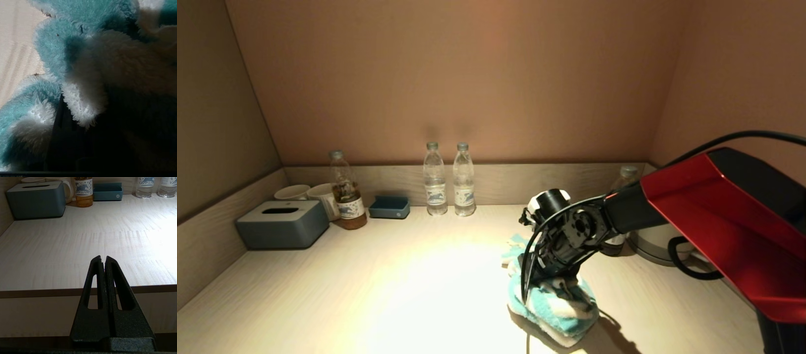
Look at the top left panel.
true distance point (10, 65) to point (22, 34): 0.030 metres.
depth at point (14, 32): 0.128 metres.
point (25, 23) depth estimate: 0.126 metres.
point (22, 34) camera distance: 0.128 metres.
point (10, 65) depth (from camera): 0.134 metres.
